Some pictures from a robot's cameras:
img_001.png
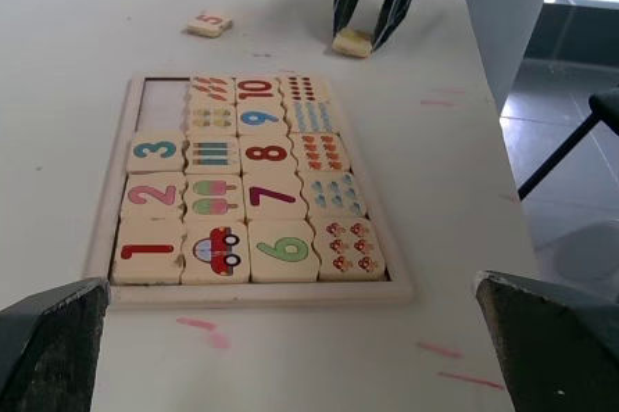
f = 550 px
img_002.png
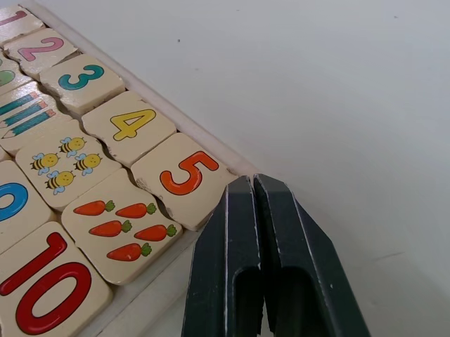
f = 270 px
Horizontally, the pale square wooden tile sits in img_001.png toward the left.
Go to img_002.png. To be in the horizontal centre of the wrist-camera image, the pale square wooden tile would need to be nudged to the right.
